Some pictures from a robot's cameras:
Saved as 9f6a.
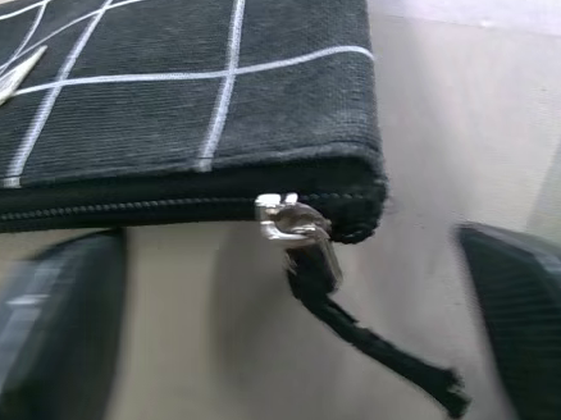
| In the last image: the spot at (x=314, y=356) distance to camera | 0.113 m |
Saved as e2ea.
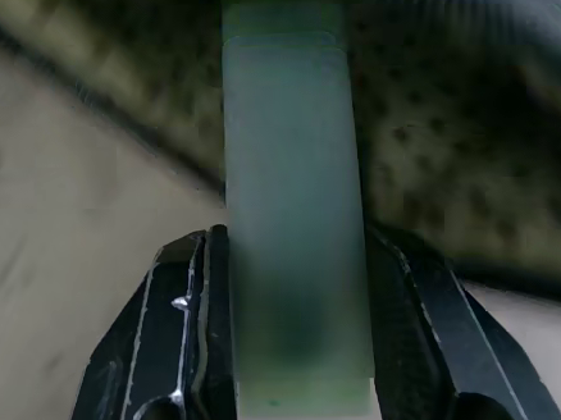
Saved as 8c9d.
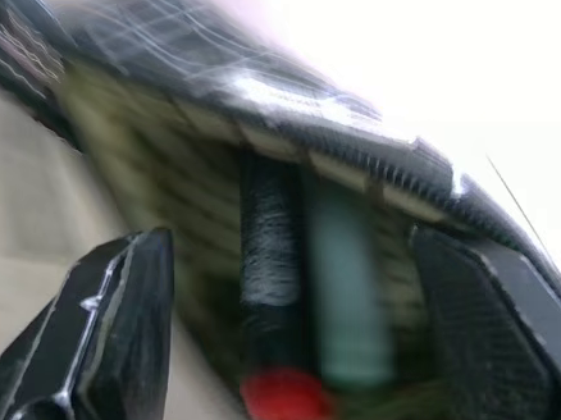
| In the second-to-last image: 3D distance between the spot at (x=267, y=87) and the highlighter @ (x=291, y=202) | 0.021 m |
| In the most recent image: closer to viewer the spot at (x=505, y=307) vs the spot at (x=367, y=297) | the spot at (x=505, y=307) |
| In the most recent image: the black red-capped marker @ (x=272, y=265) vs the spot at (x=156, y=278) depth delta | 0.026 m |
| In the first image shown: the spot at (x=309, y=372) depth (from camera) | 0.112 m |
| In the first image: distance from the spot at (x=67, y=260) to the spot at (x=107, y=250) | 0.011 m |
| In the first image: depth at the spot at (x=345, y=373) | 0.111 m |
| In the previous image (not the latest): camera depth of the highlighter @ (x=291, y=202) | 0.086 m |
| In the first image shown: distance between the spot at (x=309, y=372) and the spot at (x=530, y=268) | 0.053 m |
